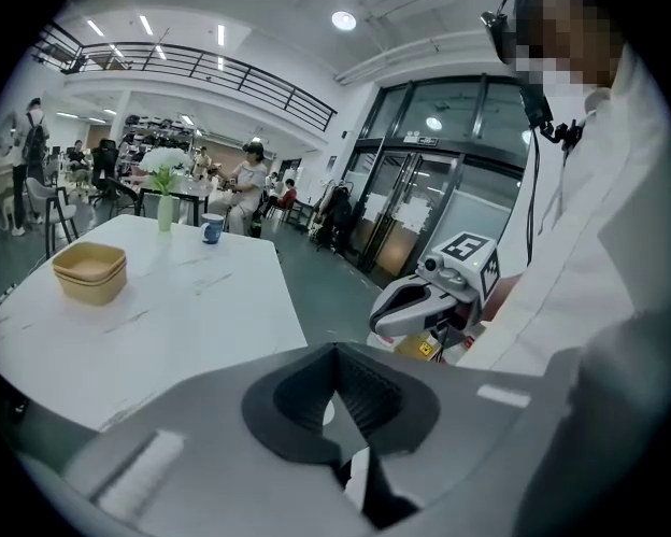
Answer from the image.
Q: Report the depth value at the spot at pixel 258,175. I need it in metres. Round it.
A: Around 1.69 metres.
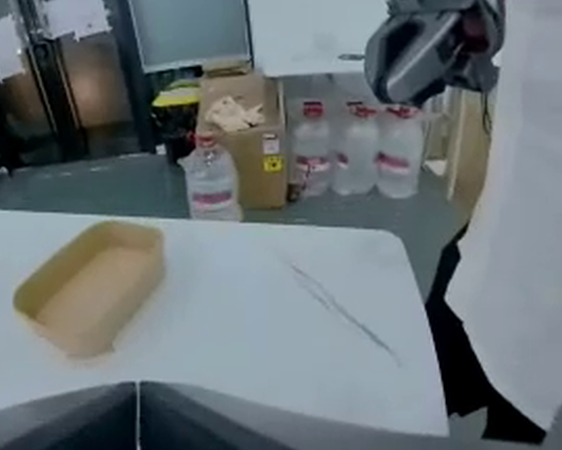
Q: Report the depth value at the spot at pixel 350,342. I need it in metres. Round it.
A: Around 0.29 metres.
